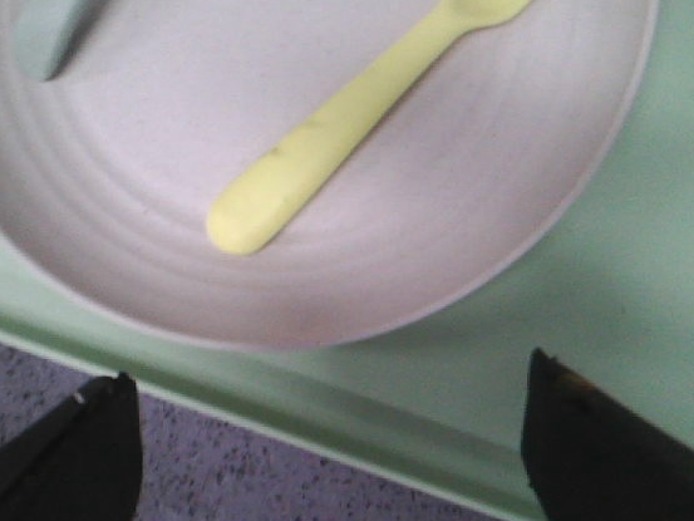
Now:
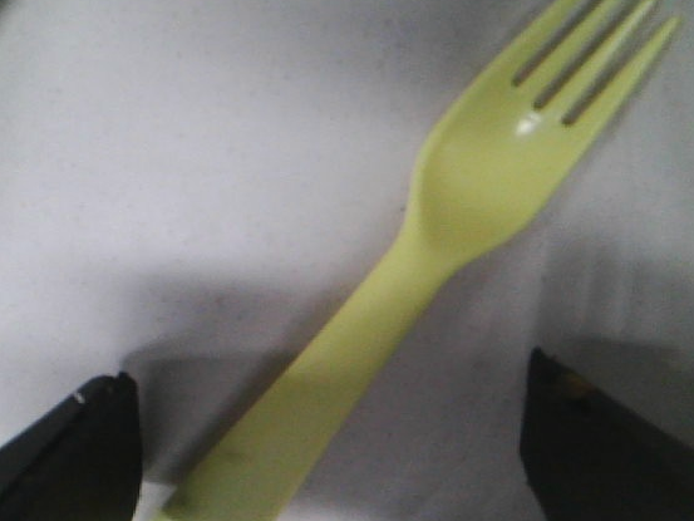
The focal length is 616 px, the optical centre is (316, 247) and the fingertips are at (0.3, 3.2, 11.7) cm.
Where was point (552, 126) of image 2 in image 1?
out of view
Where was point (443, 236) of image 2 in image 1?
[464, 5]
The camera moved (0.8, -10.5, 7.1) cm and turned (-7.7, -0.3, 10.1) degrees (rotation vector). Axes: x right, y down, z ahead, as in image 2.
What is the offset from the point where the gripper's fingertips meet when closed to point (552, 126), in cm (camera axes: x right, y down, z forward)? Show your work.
Same point in image 1: out of view, so can't triangulate
Depth by eye ≈ 11.2 cm
Right of the camera = (x − centre x) × depth ÷ focal length = (552 − 316) × 11.2 ÷ 616 = 4.3 cm
Down from the camera = (y − centre y) × depth ÷ focal length = (126 − 247) × 11.2 ÷ 616 = -2.2 cm
Offset = (right, down, depth) − fingertips = (4.3, -2.2, 11.2) − (0.3, 3.2, 11.7) = (4.0, -5.4, -0.5) cm
Would closing now pinch that exact spot? no
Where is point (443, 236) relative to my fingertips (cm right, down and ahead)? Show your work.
Same point in image 1: (464, 5)
Lens distortion: small
With the camera's turn undone = (464, 5) rotated by (7.7, 0.3, -10.1) degrees = (422, -121)
Disparity in y = -121 − 236 = -357 px
Pixels from centre = -121 − 247 = -368 px
Depth = (focal length × move down − pixels from centre × move ahead) ÷ disparity = (616 × (-10.5) − (-368) × 7.1) ÷ (-357) = (-6468 − (-2612.8)) ÷ (-357) = -3855.2 ÷ (-357) = 10.8 cm
Right of the camera = (x − centre x) × depth ÷ focal length = (443 − 316) × 10.8 ÷ 616 = 2.2 cm
Down from the camera = (y − centre y) × depth ÷ focal length = (236 − 247) × 10.8 ÷ 616 = -0.2 cm
Offset = (right, down, depth) − fingertips = (2.2, -0.2, 10.8) − (0.3, 3.2, 11.7) = (1.9, -3.4, -0.9) cm
Would closing now pinch that exact spot? no
